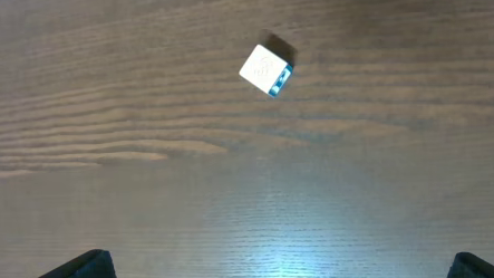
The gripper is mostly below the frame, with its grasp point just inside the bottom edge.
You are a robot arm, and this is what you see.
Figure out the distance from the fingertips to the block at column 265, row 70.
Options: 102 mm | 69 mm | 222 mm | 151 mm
222 mm
